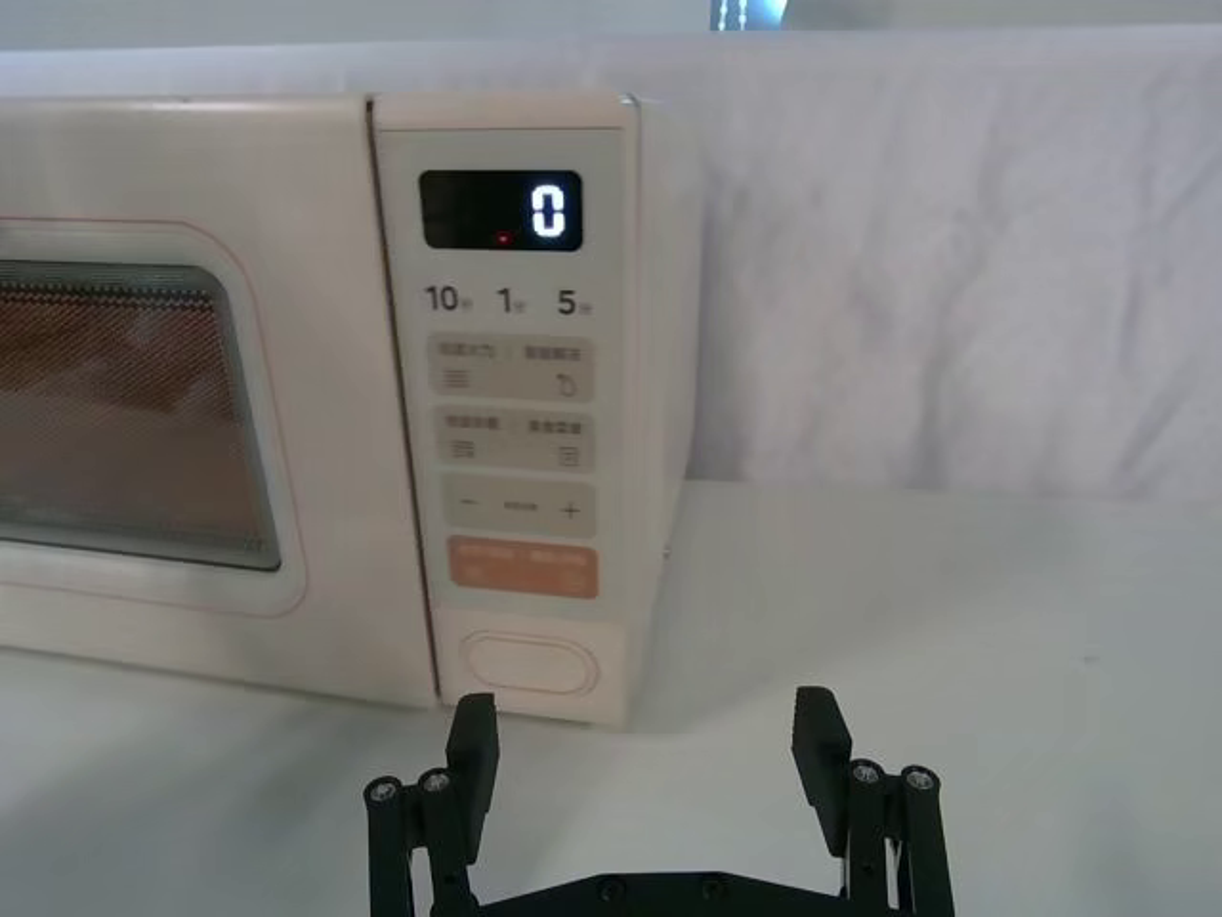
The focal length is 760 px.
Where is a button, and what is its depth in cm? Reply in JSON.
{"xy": [527, 663], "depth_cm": 30.6}
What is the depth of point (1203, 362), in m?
0.553
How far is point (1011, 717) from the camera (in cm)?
34.2
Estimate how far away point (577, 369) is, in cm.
25.2
